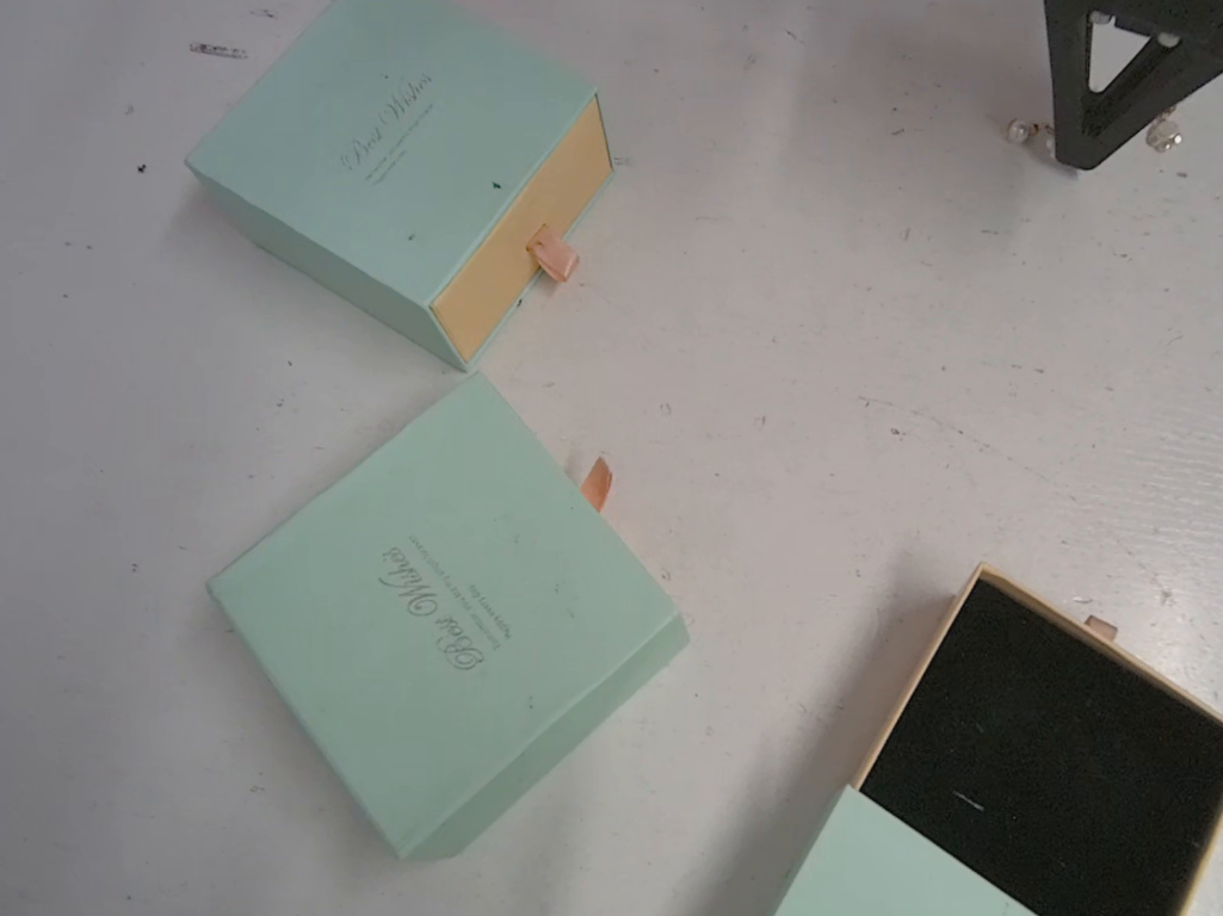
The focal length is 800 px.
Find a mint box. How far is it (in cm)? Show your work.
Location: (412, 142)
Endpoints: (278, 60), (529, 240)
Apparent span = √((529 − 278)² + (240 − 60)²) = 309 px
True span ≈ 9.4 cm
Depth = focal length × true span / apparent span = 800 × 9.4 / 309 = 24.3 cm
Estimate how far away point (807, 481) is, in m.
0.258
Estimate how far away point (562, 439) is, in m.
0.258
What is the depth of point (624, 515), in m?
0.252
